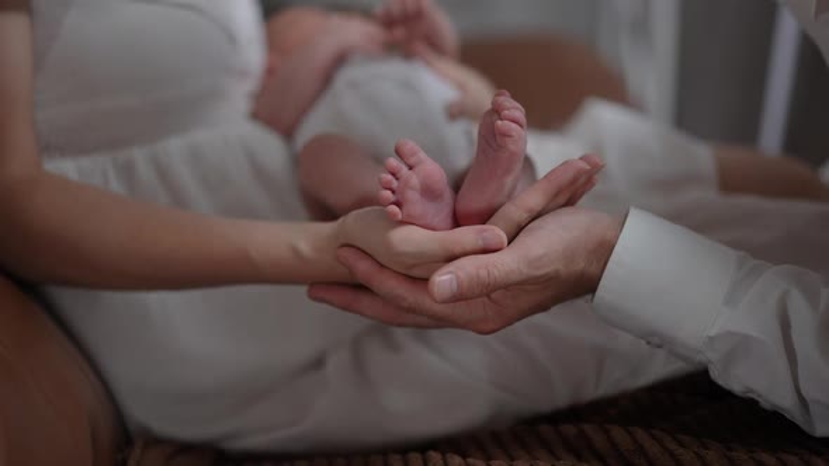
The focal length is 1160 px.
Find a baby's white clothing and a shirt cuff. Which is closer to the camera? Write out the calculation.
Baby's white clothing: pixel (391, 111), depth ≈ 84.6 cm
Shirt cuff: pixel (665, 284), depth ≈ 67.9 cm
Depths: 67.9 < 84.6
Closer to the camera: shirt cuff
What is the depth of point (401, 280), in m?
0.67
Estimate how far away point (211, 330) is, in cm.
77.2
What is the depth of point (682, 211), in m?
0.81
